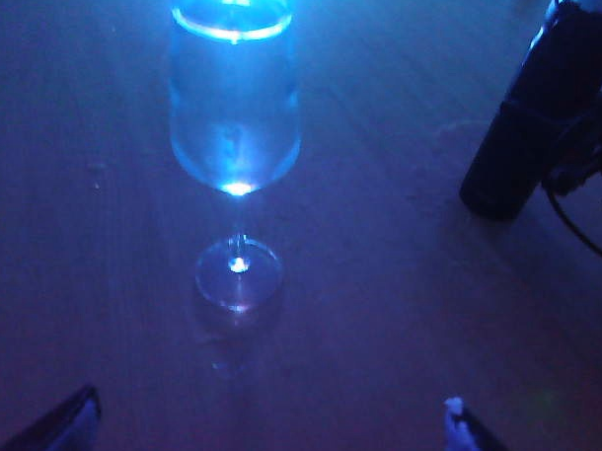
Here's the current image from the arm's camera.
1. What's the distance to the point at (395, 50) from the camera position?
0.653 metres.
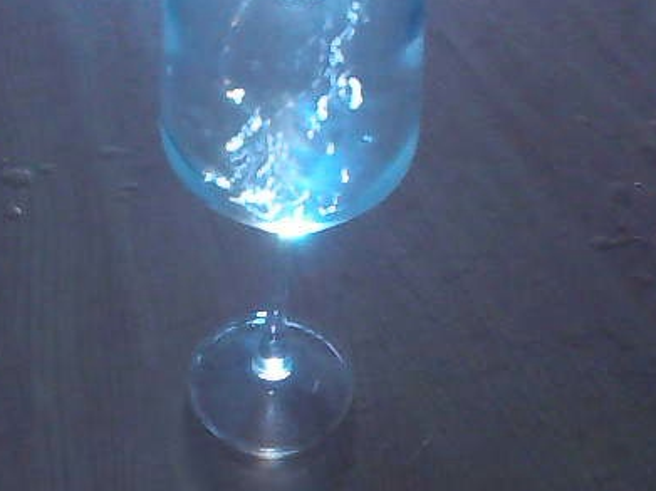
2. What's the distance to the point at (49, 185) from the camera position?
0.410 metres.
